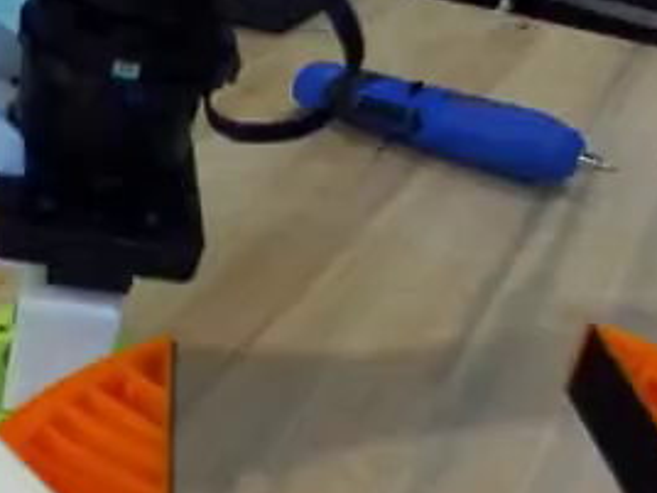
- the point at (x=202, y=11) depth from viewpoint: 24 centimetres
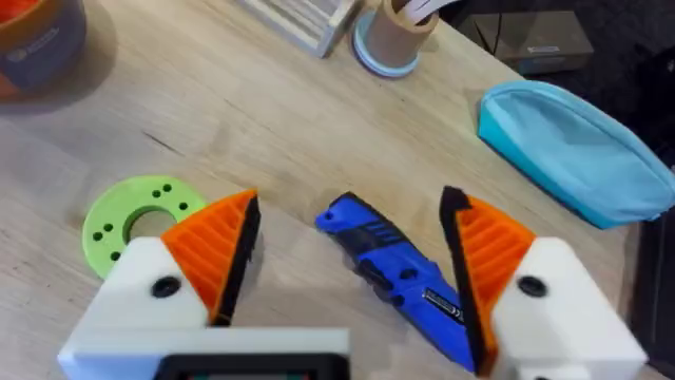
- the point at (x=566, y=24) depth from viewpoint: 184 centimetres
